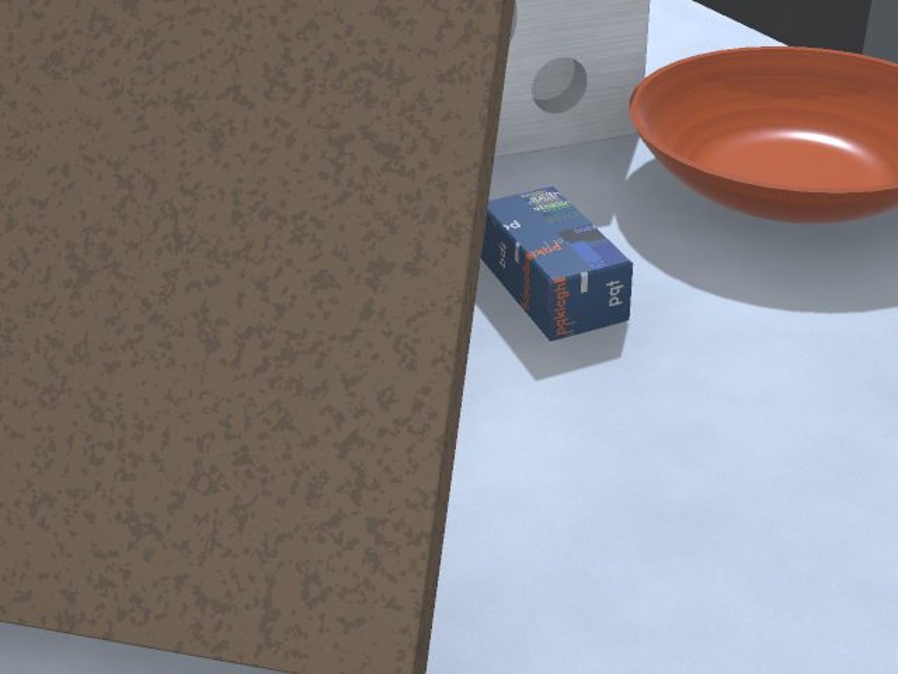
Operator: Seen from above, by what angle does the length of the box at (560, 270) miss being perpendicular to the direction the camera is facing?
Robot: About 68°.
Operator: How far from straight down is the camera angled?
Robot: About 55°.
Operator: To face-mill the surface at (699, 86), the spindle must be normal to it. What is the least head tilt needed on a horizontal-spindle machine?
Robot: About 37°.
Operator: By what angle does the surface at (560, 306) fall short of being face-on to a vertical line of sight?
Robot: About 90°.
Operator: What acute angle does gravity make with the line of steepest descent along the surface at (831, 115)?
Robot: About 52°.
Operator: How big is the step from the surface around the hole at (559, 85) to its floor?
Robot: About 1.4 centimeters.
